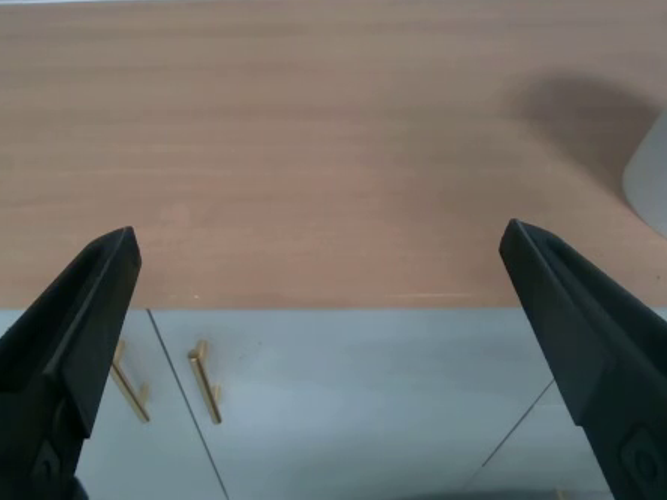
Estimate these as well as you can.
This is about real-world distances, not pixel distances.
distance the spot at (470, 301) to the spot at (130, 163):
33.0 centimetres
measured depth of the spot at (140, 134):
48.5 centimetres
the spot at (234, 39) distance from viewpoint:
63.2 centimetres
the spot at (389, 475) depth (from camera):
77.3 centimetres
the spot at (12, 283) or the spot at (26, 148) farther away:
The spot at (26, 148)
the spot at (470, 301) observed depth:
37.6 centimetres
